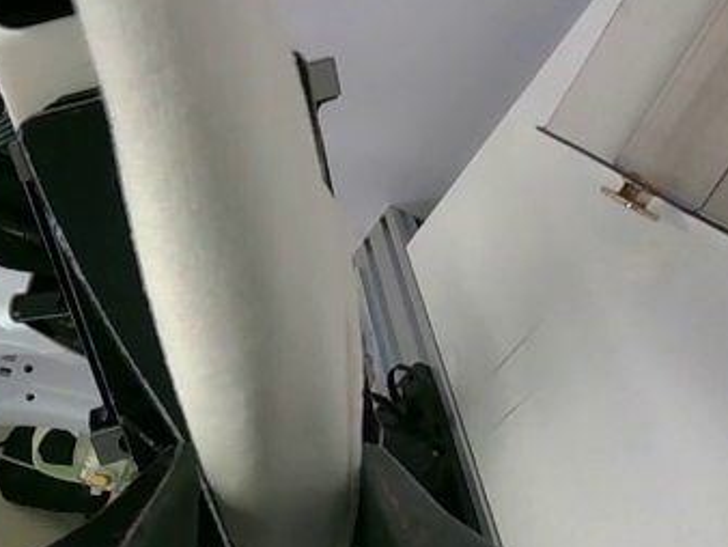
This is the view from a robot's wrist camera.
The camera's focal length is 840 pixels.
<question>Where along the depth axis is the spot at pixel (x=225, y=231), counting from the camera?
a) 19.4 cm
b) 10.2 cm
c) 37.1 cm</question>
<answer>b)</answer>
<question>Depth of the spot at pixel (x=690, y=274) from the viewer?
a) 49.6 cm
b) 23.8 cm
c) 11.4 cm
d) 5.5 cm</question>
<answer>a)</answer>
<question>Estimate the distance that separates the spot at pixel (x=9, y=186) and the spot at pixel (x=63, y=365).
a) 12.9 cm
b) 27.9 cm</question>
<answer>b)</answer>
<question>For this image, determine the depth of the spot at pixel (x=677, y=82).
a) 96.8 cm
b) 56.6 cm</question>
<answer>b)</answer>
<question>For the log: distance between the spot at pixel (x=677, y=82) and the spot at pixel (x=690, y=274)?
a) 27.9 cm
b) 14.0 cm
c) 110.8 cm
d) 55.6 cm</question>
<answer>b)</answer>
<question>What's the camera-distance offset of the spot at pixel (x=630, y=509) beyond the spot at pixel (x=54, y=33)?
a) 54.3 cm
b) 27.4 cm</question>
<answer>b)</answer>
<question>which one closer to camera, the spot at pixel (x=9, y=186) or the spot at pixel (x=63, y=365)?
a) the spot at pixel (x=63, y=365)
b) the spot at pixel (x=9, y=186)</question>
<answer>b)</answer>
